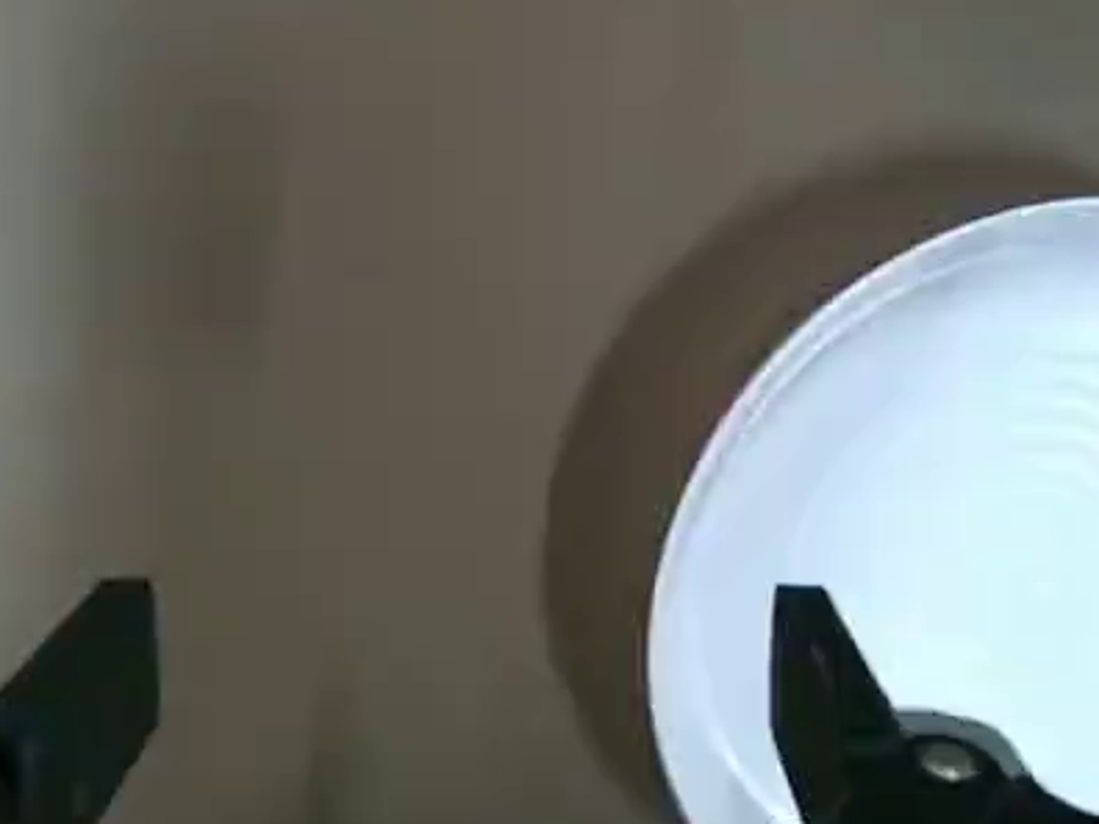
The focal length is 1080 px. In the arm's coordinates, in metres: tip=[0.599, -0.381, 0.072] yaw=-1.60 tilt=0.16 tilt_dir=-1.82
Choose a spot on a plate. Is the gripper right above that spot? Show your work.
Plate: at (1080, 453)
Spot straight below the gripper: (440, 440)
Offset right in the image ≈ 0.144 m
Offset up in the image ≈ -0.010 m
Image right, in the arm's axes = (cos(yaw), sin(yaw)) = (cos(-1.60), sin(-1.60)) = (-0.029, -1.000)
Image up, in the arm's axes = (-sin(yaw), cos(yaw)) = (1.000, -0.029)
Move = offset right × image right + offset up × image up = 0.144 × (-0.029, -1.000) + (-0.010) × (1.000, -0.029) = (-0.014, -0.144) m
Target = tip + move = (0.599, -0.381) + (-0.014, -0.144) = (0.585, -0.525) m
Length of the move = √((-0.014)² + (-0.144)²) = 0.145 m
Lined up (within 0.02 m)? 0.145 ≥ 0.02, so no
